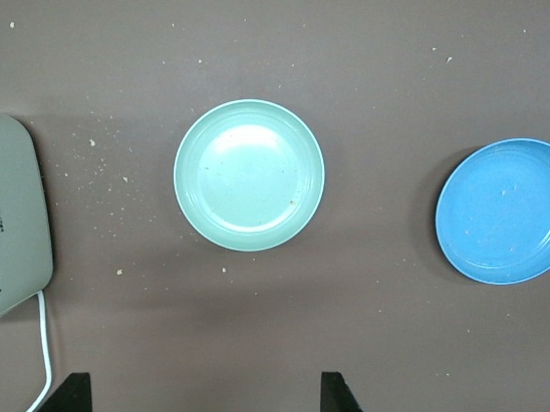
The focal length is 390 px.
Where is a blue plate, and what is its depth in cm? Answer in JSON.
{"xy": [493, 210], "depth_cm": 52.9}
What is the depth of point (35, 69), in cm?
51.0
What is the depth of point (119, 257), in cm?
55.7
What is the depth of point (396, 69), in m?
0.505
